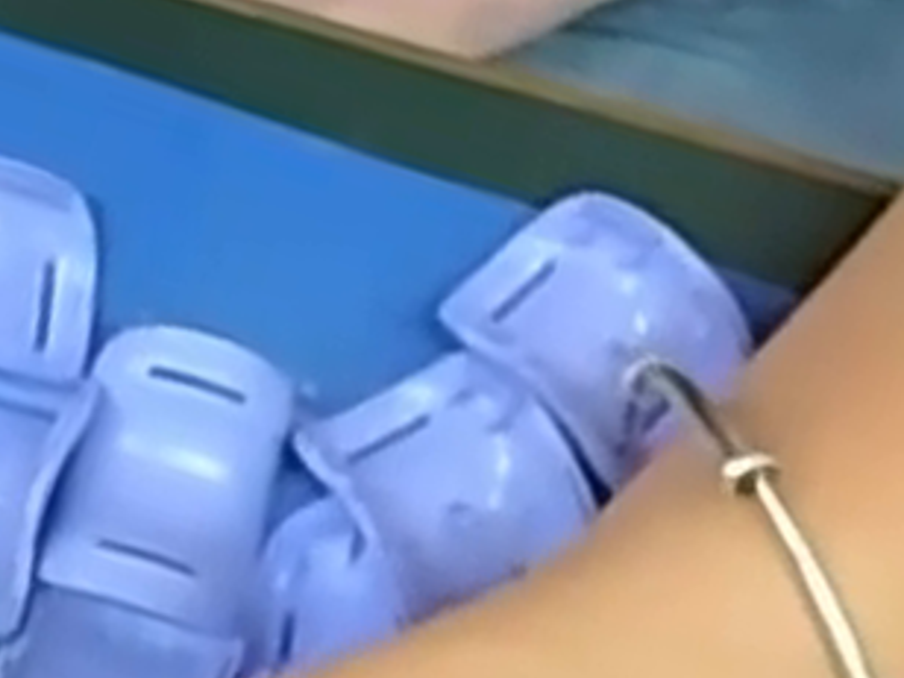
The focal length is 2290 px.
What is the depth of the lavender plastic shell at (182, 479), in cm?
31.2
